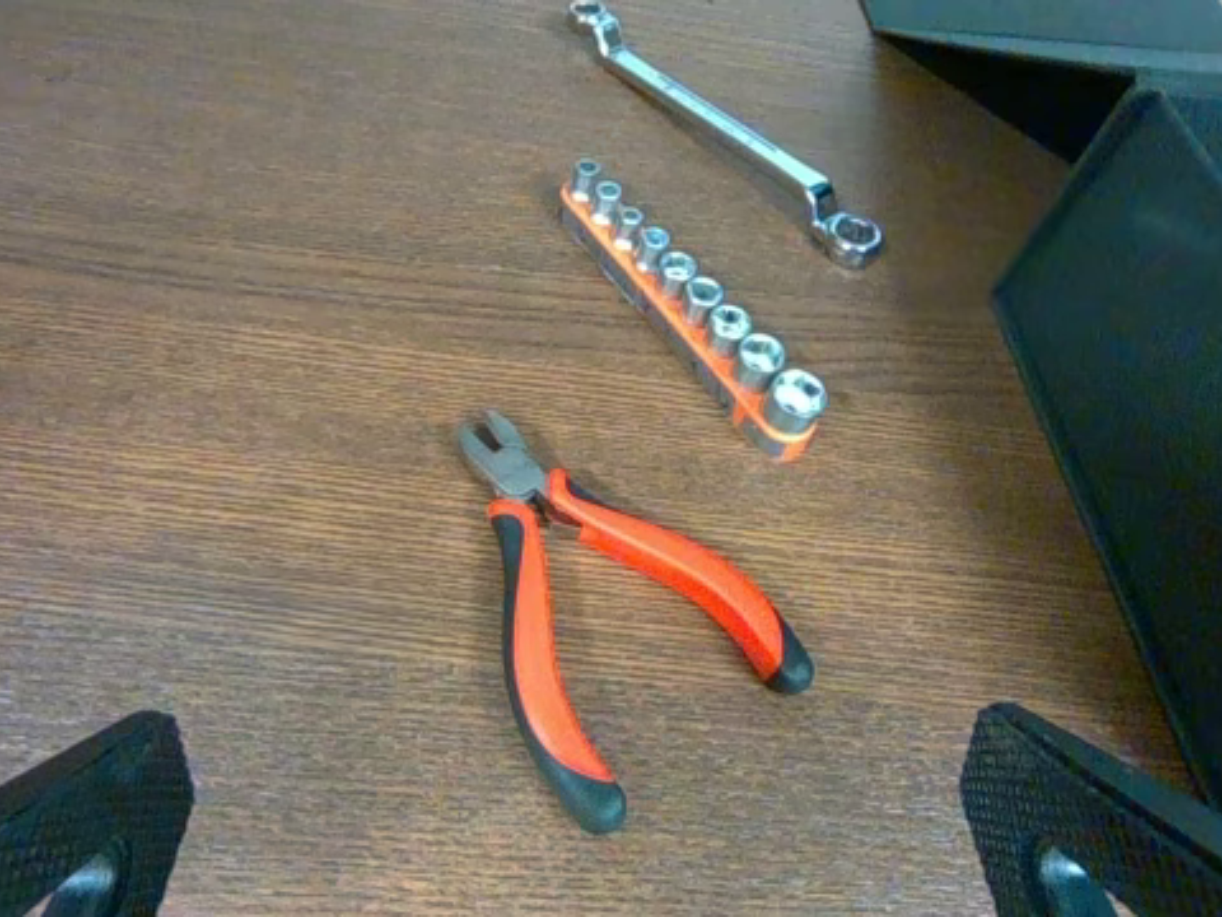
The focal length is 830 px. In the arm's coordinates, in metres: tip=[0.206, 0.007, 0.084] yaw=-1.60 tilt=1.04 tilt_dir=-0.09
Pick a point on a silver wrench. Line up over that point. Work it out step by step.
Silver wrench: at (849, 238)
Going straight down, the gripper lands at: (527, 867)
Offset right in the image ≈ 0.103 m
Offset up in the image ≈ 0.200 m
Image right, in the arm's axes = (cos(yaw), sin(yaw)) = (cos(-1.60), sin(-1.60)) = (-0.029, -1.000)
Image up, in the arm's axes = (-sin(yaw), cos(yaw)) = (1.000, -0.029)
Move = offset right × image right + offset up × image up = 0.103 × (-0.029, -1.000) + 0.200 × (1.000, -0.029) = (0.197, -0.109) m
Target = tip + move = (0.206, 0.007) + (0.197, -0.109) = (0.403, -0.102) m
Distance to move = √(0.197² + (-0.109)²) = 0.225 m
Lined up to begin with (within 0.02 m)? 0.225 ≥ 0.02, so no
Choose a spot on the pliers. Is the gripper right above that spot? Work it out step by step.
Pliers: at (538, 495)
Going straight down, the gripper lands at: (527, 867)
Offset right in the image ≈ -0.002 m
Offset up in the image ≈ 0.086 m
Image right, in the arm's axes = (cos(yaw), sin(yaw)) = (cos(-1.60), sin(-1.60)) = (-0.029, -1.000)
Image up, in the arm's axes = (-sin(yaw), cos(yaw)) = (1.000, -0.029)
Move = offset right × image right + offset up × image up = -0.002 × (-0.029, -1.000) + 0.086 × (1.000, -0.029) = (0.086, 0.000) m
Target = tip + move = (0.206, 0.007) + (0.086, 0.000) = (0.292, 0.007) m
Distance to move = √(0.086² + 0.000²) = 0.086 m
Lined up (within 0.02 m)? 0.086 ≥ 0.02, so no
